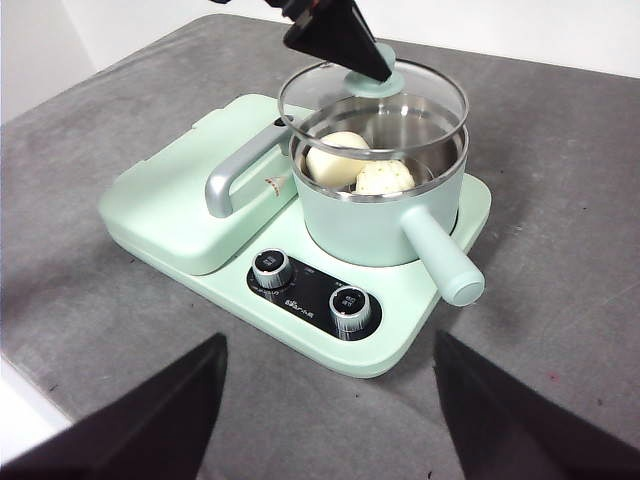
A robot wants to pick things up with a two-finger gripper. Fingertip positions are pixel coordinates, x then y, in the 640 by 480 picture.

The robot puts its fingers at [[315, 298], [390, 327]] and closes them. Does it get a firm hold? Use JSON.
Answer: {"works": true}

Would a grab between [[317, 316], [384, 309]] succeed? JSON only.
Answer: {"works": true}

